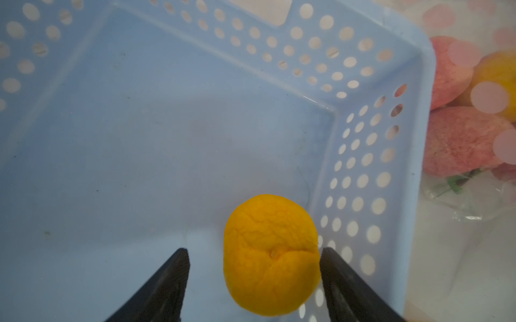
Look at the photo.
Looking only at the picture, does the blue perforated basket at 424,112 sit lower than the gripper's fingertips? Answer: no
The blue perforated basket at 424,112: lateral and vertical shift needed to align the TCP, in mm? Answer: right: 96 millimeters, up: 63 millimeters
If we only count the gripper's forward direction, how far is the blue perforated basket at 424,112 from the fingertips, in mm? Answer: 40 millimeters
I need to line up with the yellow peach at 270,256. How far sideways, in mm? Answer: right: 8 millimeters
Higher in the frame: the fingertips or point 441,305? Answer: the fingertips
